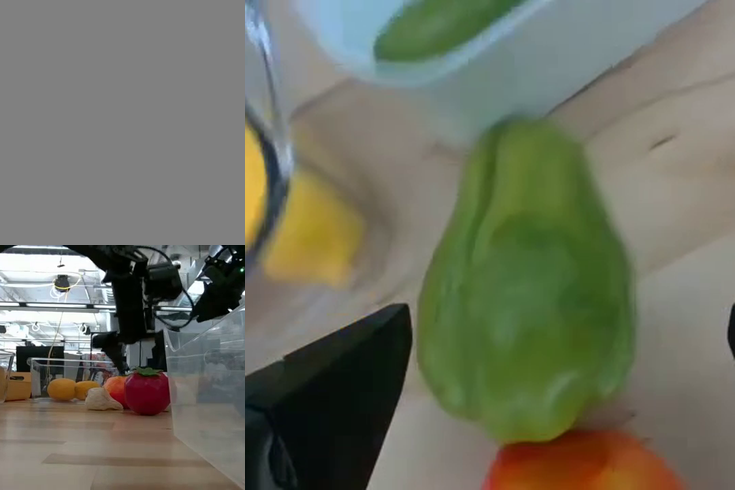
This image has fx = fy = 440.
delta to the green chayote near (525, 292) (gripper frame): left: 0.011 meters, then up: 0.004 meters, then forward: 0.012 meters
